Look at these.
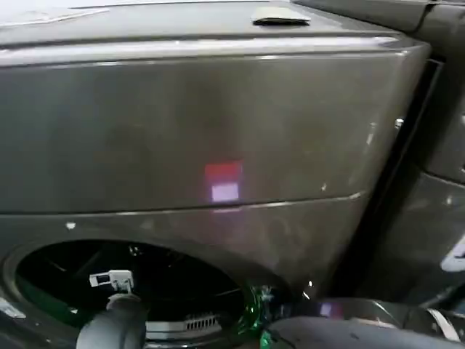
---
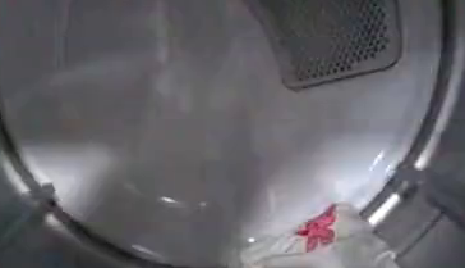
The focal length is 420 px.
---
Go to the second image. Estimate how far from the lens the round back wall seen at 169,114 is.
Roughly 57.2 centimetres.
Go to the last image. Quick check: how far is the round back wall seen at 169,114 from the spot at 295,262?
About 25.9 centimetres.
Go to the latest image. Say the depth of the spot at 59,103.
Somewhere near 53.9 centimetres.
